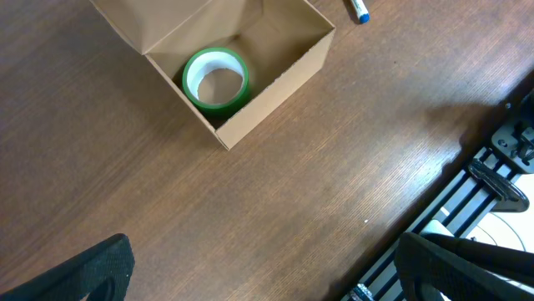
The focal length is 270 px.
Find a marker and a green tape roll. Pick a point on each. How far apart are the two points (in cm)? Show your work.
Marker: at (362, 12), depth: about 41.6 cm
Green tape roll: at (214, 58), depth: about 39.0 cm
Difference in the image plane: about 23.8 cm
Depth difference = 41.6 - 39.0 = 2.6 cm
Total distance = sqrt(difference in the image plane^2 + depth difference^2) = sqrt(23.8^2 + 2.6^2) = 23.9 cm
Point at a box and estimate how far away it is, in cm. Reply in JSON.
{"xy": [277, 32], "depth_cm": 43.1}
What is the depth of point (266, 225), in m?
0.38
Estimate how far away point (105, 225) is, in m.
0.38
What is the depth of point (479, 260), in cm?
26.7
